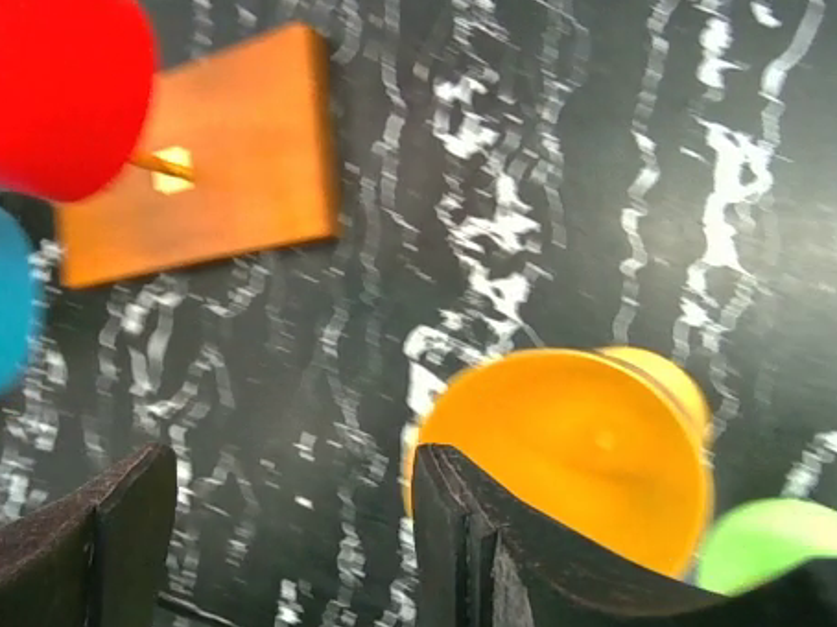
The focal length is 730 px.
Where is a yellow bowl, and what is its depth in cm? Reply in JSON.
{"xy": [574, 428], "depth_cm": 23.1}
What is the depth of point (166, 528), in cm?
13.7
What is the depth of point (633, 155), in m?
0.34
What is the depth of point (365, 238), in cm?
41.0
